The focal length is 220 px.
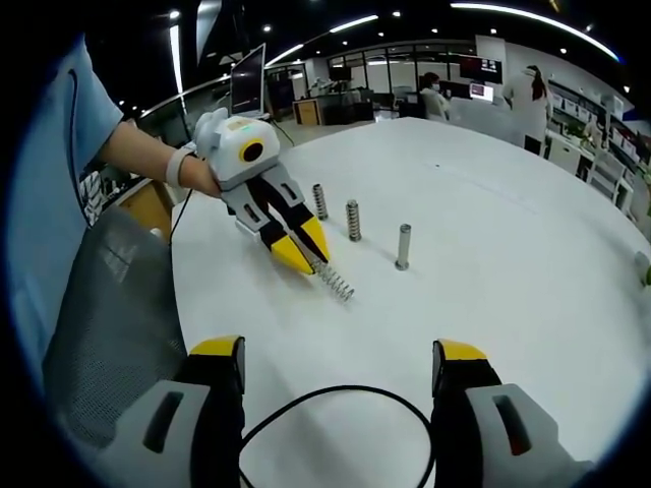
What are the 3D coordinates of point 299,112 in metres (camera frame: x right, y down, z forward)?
(-0.845, -3.313, 4.426)

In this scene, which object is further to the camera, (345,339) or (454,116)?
(454,116)

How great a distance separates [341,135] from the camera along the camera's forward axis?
2.432ft

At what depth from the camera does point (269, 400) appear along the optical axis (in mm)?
152

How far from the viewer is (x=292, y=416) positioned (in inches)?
5.52

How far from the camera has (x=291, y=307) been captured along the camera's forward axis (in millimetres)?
226

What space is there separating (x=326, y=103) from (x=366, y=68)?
1.752 meters

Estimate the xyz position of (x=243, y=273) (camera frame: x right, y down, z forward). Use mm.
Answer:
(-123, 34, 273)

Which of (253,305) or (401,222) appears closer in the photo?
(253,305)

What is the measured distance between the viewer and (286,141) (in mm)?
3654

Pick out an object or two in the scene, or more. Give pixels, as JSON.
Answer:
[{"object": "black cable", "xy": [346, 387]}]

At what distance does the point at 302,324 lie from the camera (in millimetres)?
210

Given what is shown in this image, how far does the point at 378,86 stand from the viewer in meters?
4.274

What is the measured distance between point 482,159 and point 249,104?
74.1 centimetres

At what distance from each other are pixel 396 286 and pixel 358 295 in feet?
0.141

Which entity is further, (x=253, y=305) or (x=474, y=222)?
(x=474, y=222)

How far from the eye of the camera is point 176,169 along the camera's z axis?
0.216 metres

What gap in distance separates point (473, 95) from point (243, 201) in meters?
3.564
